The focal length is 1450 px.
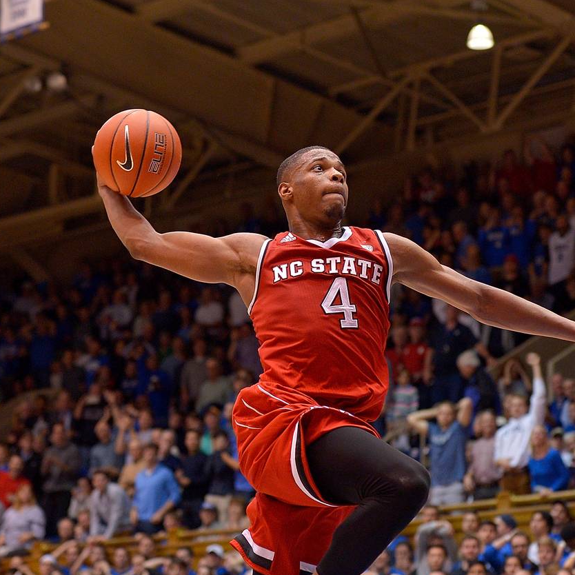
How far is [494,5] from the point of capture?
1993cm

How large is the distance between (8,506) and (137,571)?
419cm

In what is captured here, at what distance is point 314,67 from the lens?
73.8 ft

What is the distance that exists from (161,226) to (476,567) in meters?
13.8

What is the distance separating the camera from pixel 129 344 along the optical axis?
21.5 m

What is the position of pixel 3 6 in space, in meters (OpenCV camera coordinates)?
(-2.86, -2.83, 14.70)

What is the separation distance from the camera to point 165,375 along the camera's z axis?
19.8 m

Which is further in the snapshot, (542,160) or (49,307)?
(49,307)

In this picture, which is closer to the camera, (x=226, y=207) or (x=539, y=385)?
(x=539, y=385)

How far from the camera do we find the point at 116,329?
22.2 meters

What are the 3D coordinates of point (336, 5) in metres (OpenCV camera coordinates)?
(0.68, -3.95, 20.36)

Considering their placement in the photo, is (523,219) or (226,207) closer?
(523,219)

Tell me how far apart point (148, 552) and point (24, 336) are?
9.03 m

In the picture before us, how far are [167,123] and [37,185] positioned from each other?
21.7 meters

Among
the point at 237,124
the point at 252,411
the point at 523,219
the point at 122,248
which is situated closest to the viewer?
the point at 252,411

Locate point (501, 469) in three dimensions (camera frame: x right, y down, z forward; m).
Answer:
(2.09, 1.78, 14.12)

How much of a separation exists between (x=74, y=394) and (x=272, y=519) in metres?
16.0

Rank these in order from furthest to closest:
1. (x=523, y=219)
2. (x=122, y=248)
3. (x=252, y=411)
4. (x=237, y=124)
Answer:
(x=122, y=248) > (x=237, y=124) > (x=523, y=219) > (x=252, y=411)

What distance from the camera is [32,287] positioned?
84.8 ft

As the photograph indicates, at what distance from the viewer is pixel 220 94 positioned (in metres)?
21.7

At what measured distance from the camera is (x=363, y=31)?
19707 mm

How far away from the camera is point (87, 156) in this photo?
2541 centimetres

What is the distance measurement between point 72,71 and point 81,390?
4.62 meters
